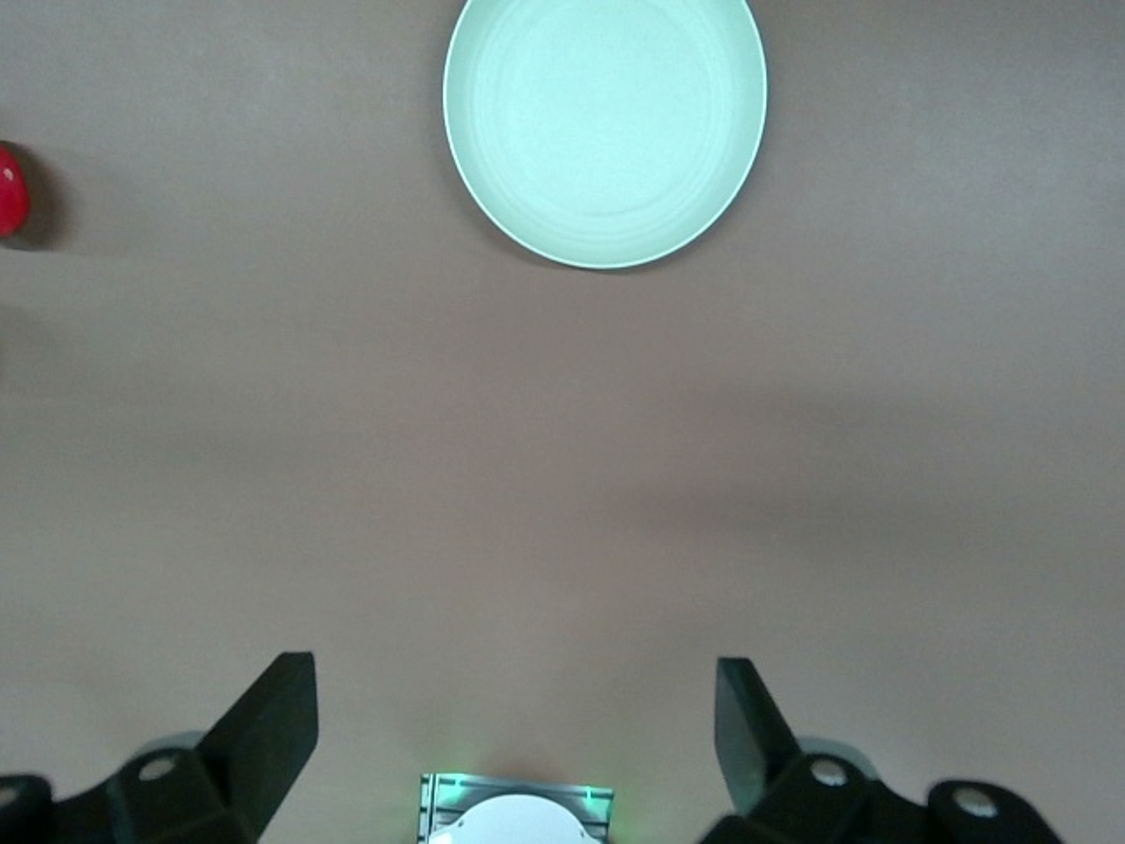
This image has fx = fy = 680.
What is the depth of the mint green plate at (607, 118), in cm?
48.8
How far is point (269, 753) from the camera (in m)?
0.127
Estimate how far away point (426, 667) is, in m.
0.623
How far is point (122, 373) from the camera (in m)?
0.551
